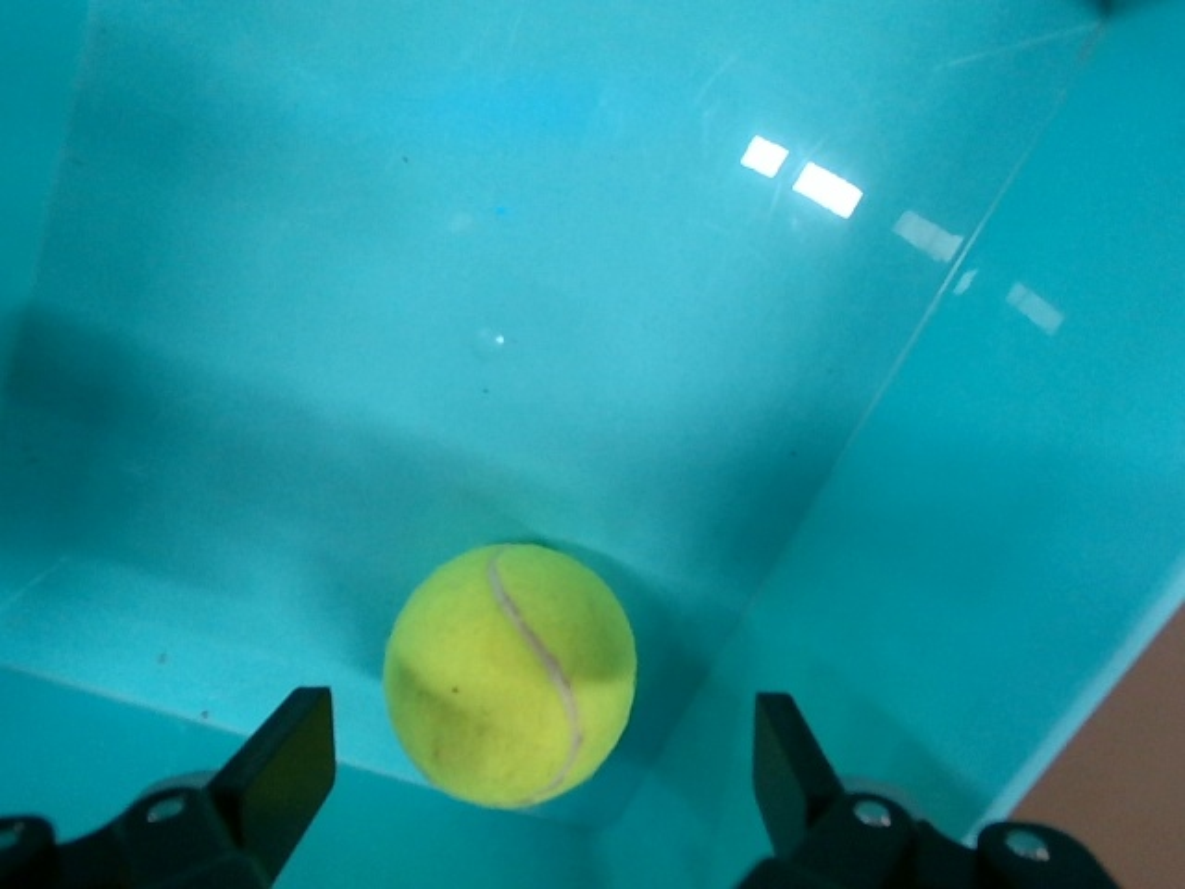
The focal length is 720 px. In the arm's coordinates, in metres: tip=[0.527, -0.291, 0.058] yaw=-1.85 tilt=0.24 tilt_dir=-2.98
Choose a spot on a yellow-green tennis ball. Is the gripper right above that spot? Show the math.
Yellow-green tennis ball: at (511, 662)
Where the gripper would land: (549, 700)
Offset right in the picture ≈ -0.009 m
Offset up in the picture ≈ 0.009 m
Picture right, in the arm's axes = (cos(yaw), sin(yaw)) = (cos(-1.85), sin(-1.85)) = (-0.276, -0.961)
Picture up, in the arm's axes = (-sin(yaw), cos(yaw)) = (0.961, -0.276)
Move = offset right × picture right + offset up × picture up = -0.009 × (-0.276, -0.961) + 0.009 × (0.961, -0.276) = (0.011, 0.006) m
New position = tip + move = (0.527, -0.291) + (0.011, 0.006) = (0.538, -0.285) m
Distance to move = √(0.011² + 0.006²) = 0.013 m
Lined up (within 0.02 m)? 0.013 < 0.02, so yes
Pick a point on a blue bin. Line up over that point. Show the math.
Blue bin: at (774, 310)
Where the gripper would land: (549, 700)
Offset right in the picture ≈ 0.065 m
Offset up in the picture ≈ 0.081 m
Picture right, in the arm's axes = (cos(yaw), sin(yaw)) = (cos(-1.85), sin(-1.85)) = (-0.276, -0.961)
Picture up, in the arm's axes = (-sin(yaw), cos(yaw)) = (0.961, -0.276)
Move = offset right × picture right + offset up × picture up = 0.065 × (-0.276, -0.961) + 0.081 × (0.961, -0.276) = (0.060, -0.085) m
New position = tip + move = (0.527, -0.291) + (0.060, -0.085) = (0.587, -0.376) m
Distance to move = √(0.060² + (-0.085)²) = 0.104 m
Lined up to begin with (within 0.02 m)? 0.104 ≥ 0.02, so no
